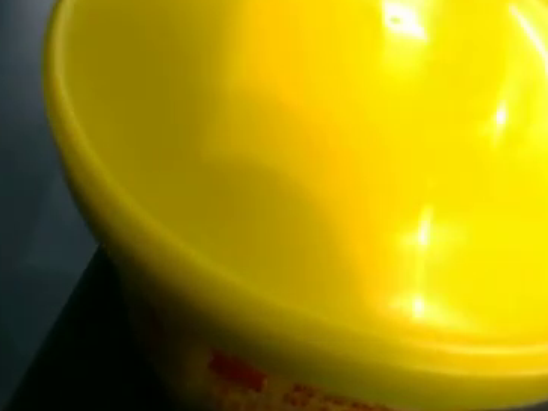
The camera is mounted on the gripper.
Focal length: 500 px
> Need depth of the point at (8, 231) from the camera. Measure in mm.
252 millimetres
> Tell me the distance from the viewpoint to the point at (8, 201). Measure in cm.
26.3 centimetres
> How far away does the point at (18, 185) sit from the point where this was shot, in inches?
10.7 inches
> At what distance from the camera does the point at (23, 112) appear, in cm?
30.3 centimetres
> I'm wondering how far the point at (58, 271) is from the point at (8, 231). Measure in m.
0.037 metres
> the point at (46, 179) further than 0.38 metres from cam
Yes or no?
no
